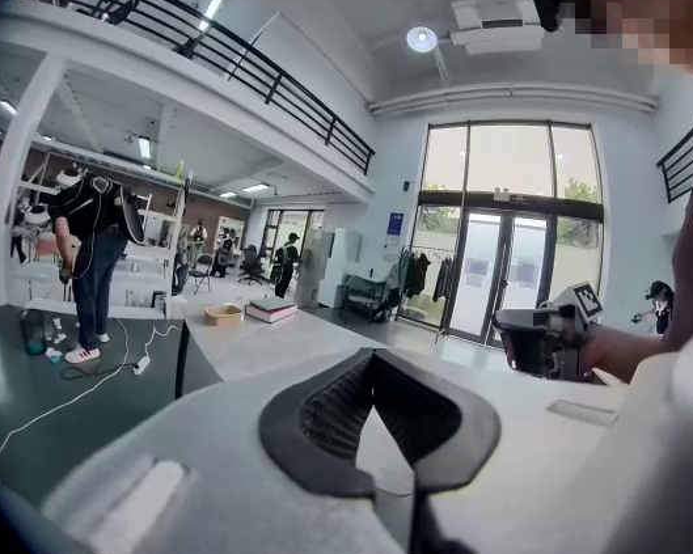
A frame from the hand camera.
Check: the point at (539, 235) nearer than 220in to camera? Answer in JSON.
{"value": true}
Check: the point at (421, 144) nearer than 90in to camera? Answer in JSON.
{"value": false}
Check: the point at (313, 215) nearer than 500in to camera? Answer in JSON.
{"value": true}
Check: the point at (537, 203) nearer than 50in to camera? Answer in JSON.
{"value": false}
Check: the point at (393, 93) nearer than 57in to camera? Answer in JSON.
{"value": false}
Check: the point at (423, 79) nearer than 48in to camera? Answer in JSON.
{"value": false}
